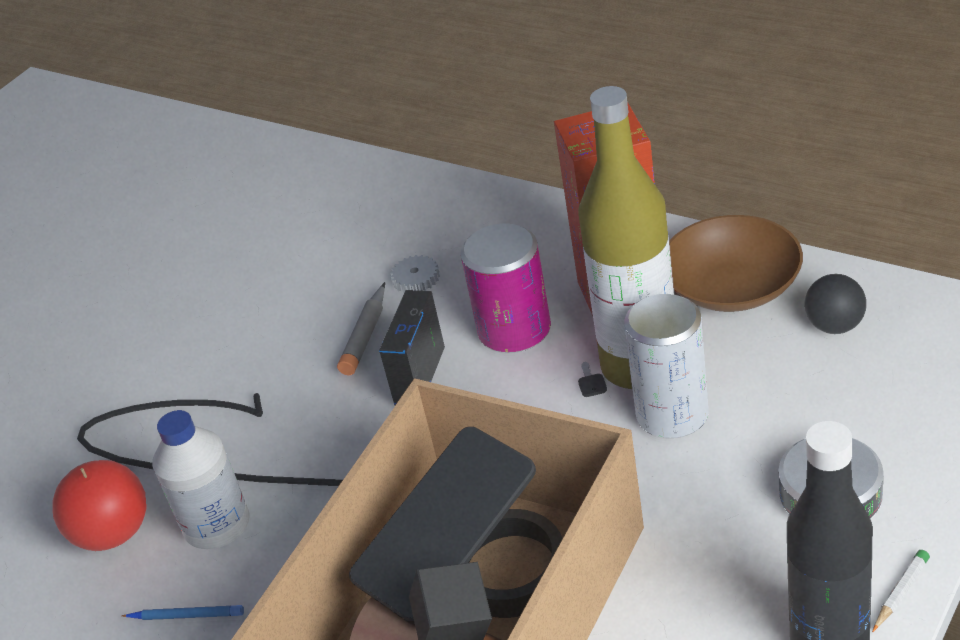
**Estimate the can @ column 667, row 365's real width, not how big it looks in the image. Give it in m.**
0.06 m

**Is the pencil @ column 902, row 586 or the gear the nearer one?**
The pencil

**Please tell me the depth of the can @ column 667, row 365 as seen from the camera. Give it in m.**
1.25 m

